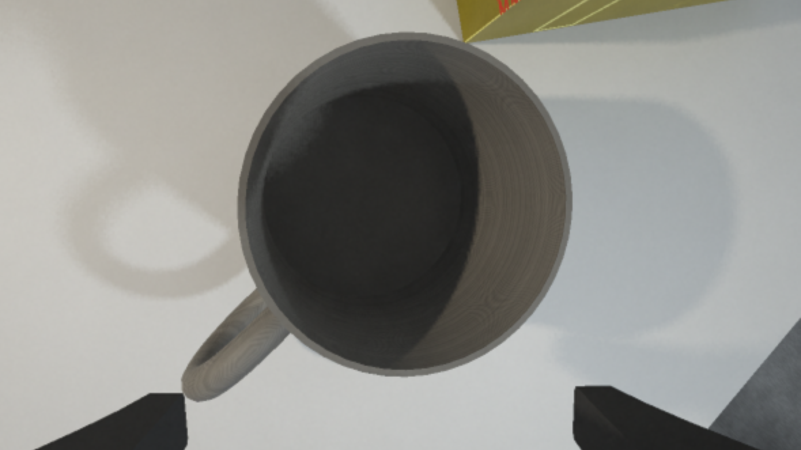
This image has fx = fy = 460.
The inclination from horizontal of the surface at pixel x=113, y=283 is 0 degrees.
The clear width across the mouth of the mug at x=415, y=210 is 8.2 centimetres.
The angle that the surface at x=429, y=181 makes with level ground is 0 degrees.
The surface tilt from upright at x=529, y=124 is 0 degrees.
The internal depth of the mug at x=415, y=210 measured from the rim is 7.5 centimetres.
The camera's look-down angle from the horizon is 75 degrees.
